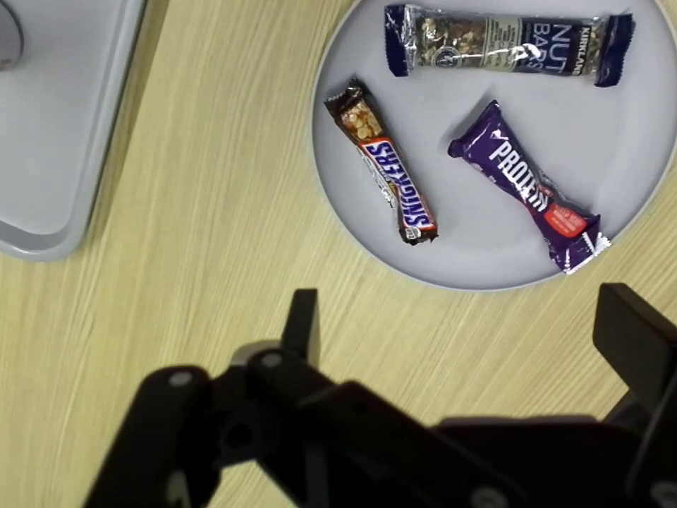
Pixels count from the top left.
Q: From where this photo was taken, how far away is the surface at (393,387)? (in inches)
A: Around 20.2in.
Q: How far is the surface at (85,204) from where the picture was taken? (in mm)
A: It's 439mm away.
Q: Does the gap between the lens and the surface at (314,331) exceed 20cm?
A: No.
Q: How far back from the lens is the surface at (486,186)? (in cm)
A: Close to 40.3cm.
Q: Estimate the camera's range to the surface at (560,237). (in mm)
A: Maybe 383mm.
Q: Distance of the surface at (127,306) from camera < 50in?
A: Yes.
